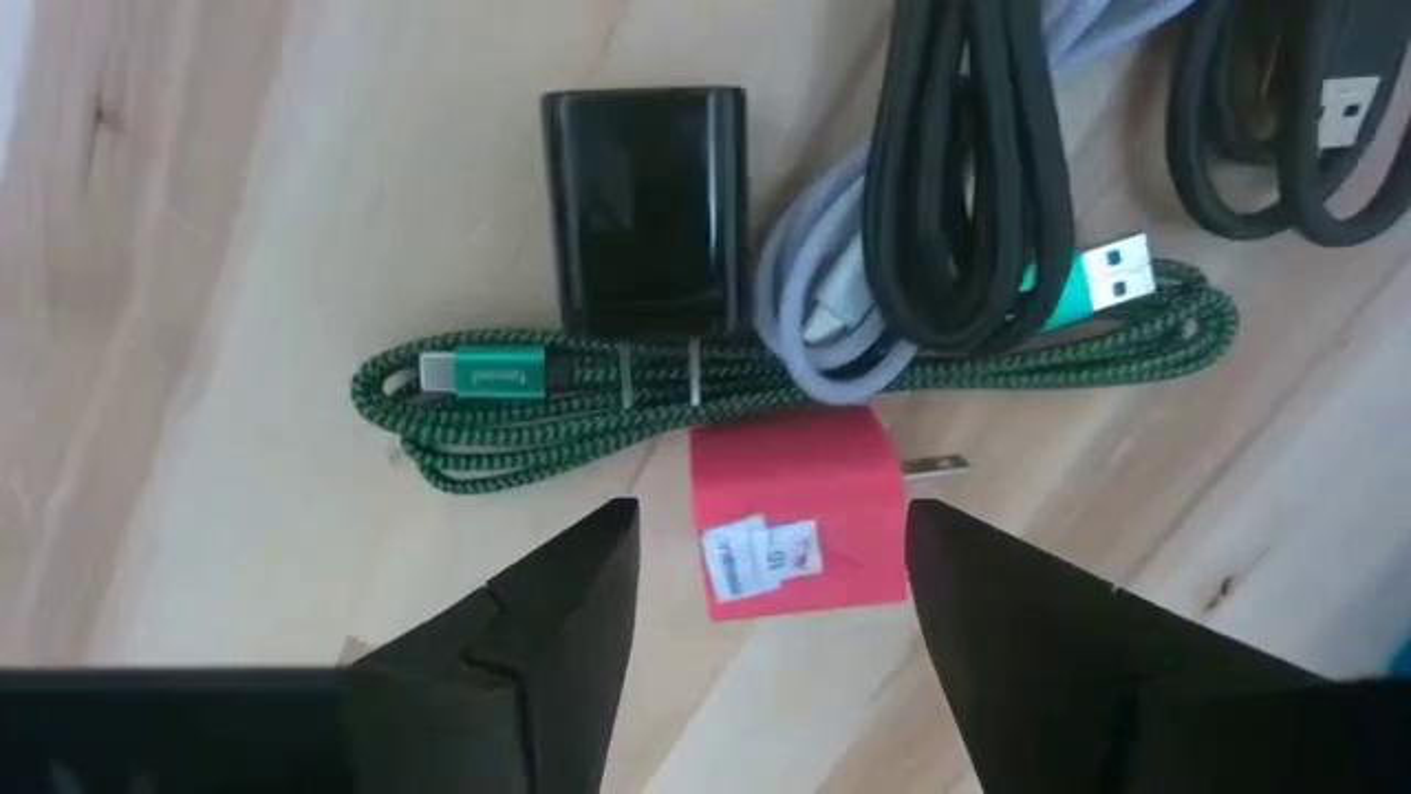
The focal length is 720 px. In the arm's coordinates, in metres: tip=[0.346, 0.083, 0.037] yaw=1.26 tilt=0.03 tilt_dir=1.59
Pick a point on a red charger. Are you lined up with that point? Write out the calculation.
Red charger: pixel (799, 526)
Going straight down, the gripper lands at: (760, 451)
Offset right in the image ≈ 0.007 m
Offset up in the image ≈ -0.012 m
Image right, in the arm's axes = (cos(yaw), sin(yaw)) = (cos(1.26), sin(1.26)) = (0.306, 0.952)
Image up, in the arm's axes = (-sin(yaw), cos(yaw)) = (-0.952, 0.306)
Move = offset right × image right + offset up × image up = 0.007 × (0.306, 0.952) + (-0.012) × (-0.952, 0.306) = (0.014, 0.003) m
Goal = tip + move = (0.346, 0.083) + (0.014, 0.003) = (0.360, 0.086) m
Length of the move = √(0.014² + 0.003²) = 0.014 m
Lined up (within 0.02 m)? 0.014 < 0.02, so yes
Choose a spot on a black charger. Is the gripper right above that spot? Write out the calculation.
Black charger: pixel (644, 204)
Going straight down, the gripper lands at: (760, 451)
Offset right in the image ≈ -0.020 m
Offset up in the image ≈ 0.045 m
Image right, in the arm's axes = (cos(yaw), sin(yaw)) = (cos(1.26), sin(1.26)) = (0.306, 0.952)
Image up, in the arm's axes = (-sin(yaw), cos(yaw)) = (-0.952, 0.306)
Move = offset right × image right + offset up × image up = -0.020 × (0.306, 0.952) + 0.045 × (-0.952, 0.306) = (-0.049, -0.005) m
Goal = tip + move = (0.346, 0.083) + (-0.049, -0.005) = (0.297, 0.078) m
Length of the move = √((-0.049)² + (-0.005)²) = 0.049 m
Lined up (within 0.02 m)? 0.049 ≥ 0.02, so no
